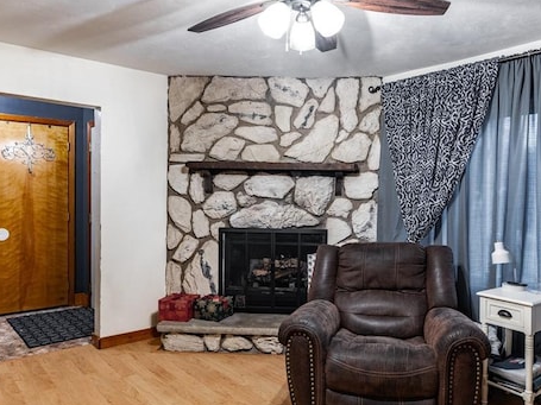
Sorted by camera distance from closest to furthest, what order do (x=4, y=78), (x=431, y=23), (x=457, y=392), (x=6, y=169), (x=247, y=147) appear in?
(x=457, y=392) → (x=431, y=23) → (x=4, y=78) → (x=247, y=147) → (x=6, y=169)

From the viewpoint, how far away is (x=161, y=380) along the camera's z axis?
321 cm

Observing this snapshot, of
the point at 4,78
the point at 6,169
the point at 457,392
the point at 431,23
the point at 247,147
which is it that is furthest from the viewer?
the point at 6,169

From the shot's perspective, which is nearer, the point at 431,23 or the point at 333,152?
the point at 431,23

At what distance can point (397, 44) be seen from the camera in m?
3.06

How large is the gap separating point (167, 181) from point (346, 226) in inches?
66.1

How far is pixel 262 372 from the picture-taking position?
3.33 m

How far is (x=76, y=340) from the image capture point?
4.16 metres

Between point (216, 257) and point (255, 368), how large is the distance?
1.13 metres

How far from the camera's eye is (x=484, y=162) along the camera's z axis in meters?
3.18

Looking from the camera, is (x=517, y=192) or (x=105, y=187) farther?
(x=105, y=187)

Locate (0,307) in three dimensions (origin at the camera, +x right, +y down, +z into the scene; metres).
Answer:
(-2.80, 1.09, 5.02)

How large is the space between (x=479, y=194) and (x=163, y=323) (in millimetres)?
2681

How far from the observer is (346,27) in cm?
280

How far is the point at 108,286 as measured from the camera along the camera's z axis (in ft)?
13.0

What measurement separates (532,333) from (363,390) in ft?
3.45

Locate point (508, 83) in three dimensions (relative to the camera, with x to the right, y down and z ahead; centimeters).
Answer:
(164, -82, 303)

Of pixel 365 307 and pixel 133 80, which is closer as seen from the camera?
pixel 365 307

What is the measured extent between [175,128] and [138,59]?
709 mm

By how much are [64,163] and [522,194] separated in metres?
4.71

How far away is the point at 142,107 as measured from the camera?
4.10m

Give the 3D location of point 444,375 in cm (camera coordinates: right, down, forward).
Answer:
(88, 88, 224)

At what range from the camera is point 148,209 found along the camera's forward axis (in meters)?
4.16
